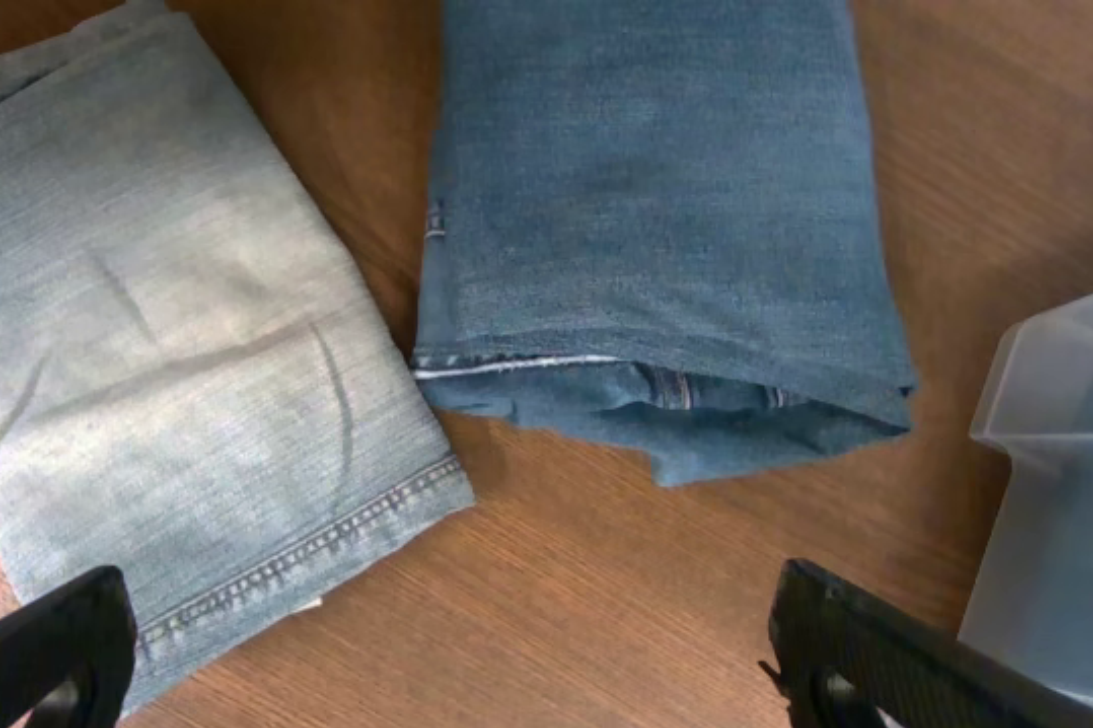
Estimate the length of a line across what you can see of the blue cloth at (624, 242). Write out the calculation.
Physical size ≈ 18.1 cm
Edge pixels: (426, 242), (879, 242)
Size in the image = 879 − 426 = 453 px
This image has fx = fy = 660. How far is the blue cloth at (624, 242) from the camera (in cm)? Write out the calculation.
Depth = focal length × physical size ÷ size in the image = 660 × 18.1 ÷ 453 = 26.4 cm
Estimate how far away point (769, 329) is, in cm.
24.6
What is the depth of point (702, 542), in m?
0.288
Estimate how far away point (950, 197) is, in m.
0.321
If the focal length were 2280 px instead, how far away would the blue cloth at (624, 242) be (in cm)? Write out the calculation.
Depth = focal length × physical size ÷ size in the image = 2280 × 18.1 ÷ 453 = 91.1 cm
